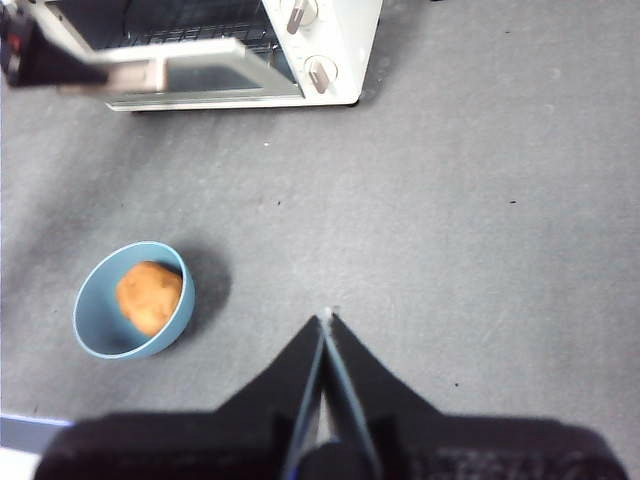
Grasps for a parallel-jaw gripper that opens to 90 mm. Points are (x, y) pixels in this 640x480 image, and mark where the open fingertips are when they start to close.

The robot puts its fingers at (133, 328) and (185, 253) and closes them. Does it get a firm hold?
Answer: Yes

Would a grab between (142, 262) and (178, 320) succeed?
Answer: No

